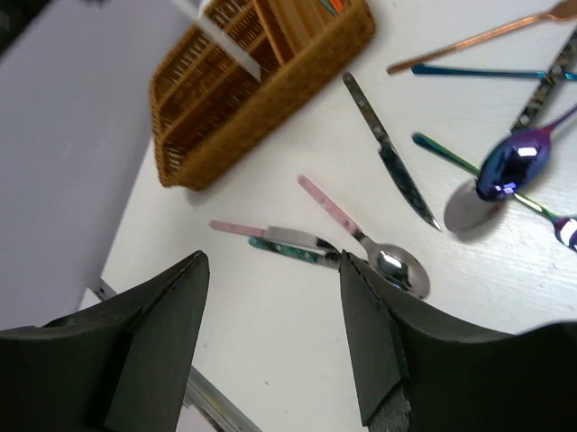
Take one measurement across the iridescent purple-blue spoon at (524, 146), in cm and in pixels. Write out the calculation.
Actual span ≈ 3.6 cm
Opposite edges: (514, 133), (542, 169)
Span in the image = √((542 - 514)² + (169 - 133)²) = 46 px
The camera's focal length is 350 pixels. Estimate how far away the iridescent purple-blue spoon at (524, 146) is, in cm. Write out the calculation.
Depth = focal length × actual span / span in the image = 350 × 3.6 / 46 = 27.4 cm
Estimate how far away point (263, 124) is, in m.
0.492
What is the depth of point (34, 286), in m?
0.699
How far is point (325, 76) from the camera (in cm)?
45.2
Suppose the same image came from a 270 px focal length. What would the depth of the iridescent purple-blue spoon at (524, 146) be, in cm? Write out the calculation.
Depth = focal length × actual span / span in the image = 270 × 3.6 / 46 = 21.1 cm
